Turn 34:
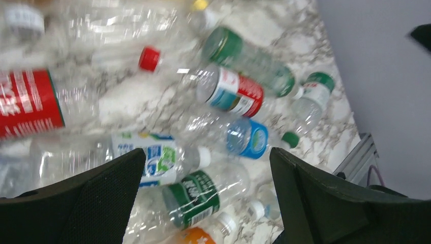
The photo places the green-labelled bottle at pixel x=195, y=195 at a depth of 28 centimetres.
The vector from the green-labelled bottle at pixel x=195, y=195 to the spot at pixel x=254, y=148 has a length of 12 centimetres.
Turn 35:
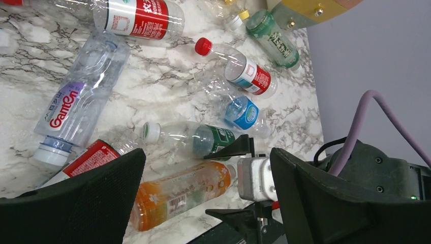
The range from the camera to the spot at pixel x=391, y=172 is 20 centimetres.
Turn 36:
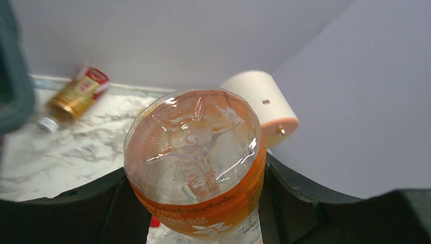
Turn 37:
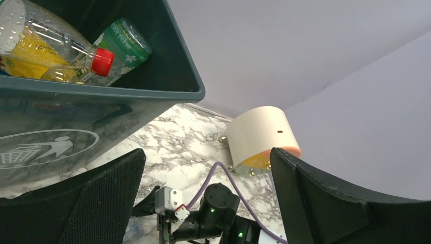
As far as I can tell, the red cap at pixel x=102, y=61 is 27 centimetres from the camera.
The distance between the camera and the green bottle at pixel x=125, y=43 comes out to 30 centimetres.
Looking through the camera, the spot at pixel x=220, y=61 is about 70 centimetres away.
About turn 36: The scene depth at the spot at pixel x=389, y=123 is 65 centimetres.
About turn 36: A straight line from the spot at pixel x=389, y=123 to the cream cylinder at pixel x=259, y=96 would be 41 centimetres long.
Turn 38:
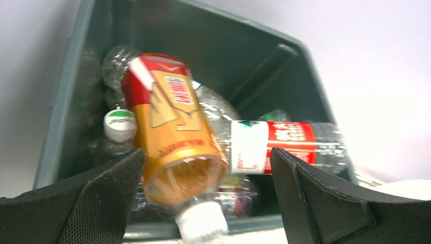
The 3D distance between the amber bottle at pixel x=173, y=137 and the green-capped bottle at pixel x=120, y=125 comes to 9 centimetres.
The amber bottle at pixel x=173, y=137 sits 16 centimetres from the camera.
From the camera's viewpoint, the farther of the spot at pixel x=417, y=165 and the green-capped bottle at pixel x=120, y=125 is the spot at pixel x=417, y=165.
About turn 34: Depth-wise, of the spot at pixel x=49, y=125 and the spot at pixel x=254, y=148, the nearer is the spot at pixel x=49, y=125.
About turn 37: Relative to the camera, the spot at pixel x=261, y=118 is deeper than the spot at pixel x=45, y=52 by 50 centimetres.
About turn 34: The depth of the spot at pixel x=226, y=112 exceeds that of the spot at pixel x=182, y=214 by 12 centimetres.
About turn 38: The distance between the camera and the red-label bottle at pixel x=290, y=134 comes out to 24 centimetres.
